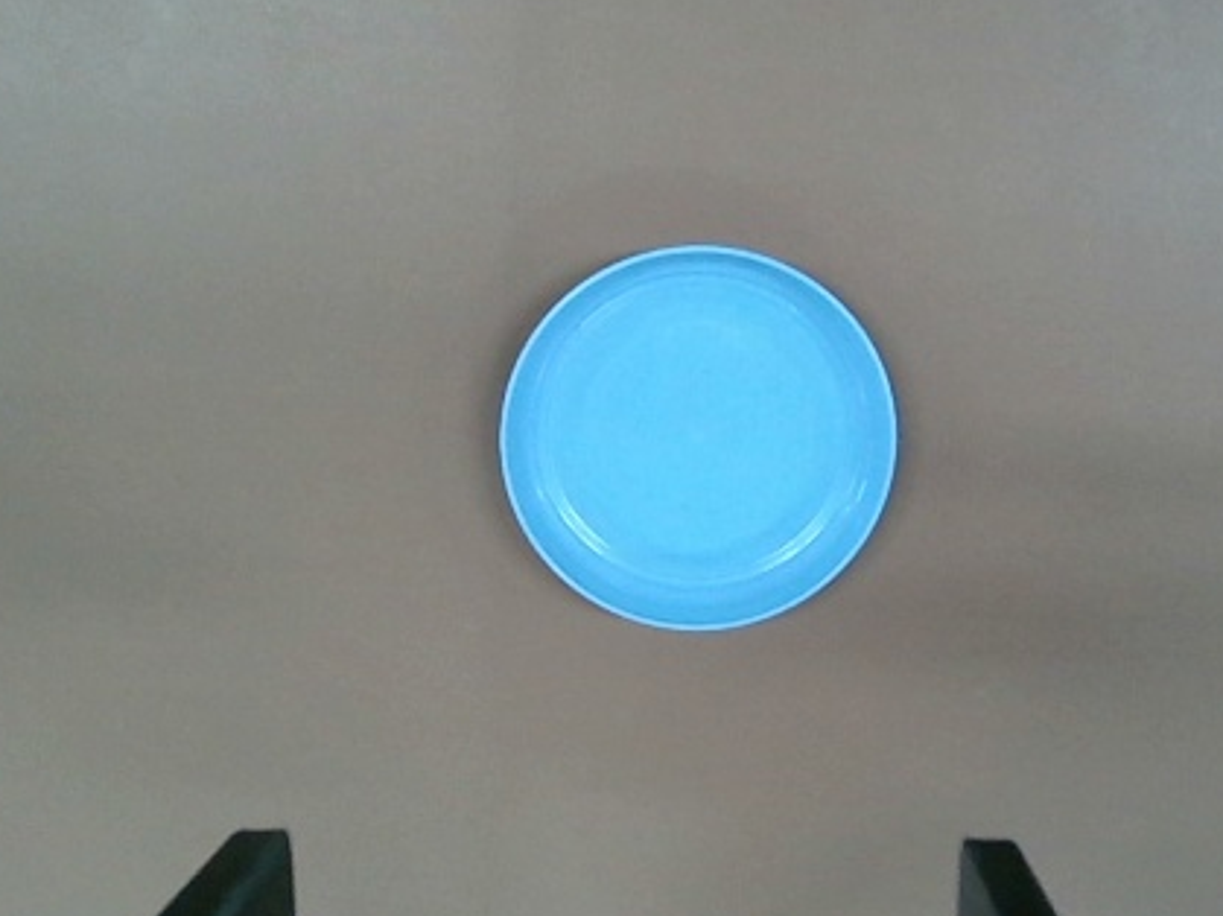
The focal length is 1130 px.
Before I do anything, I need to know how wide the blue plate is. A rough figure will do. -> 20 cm
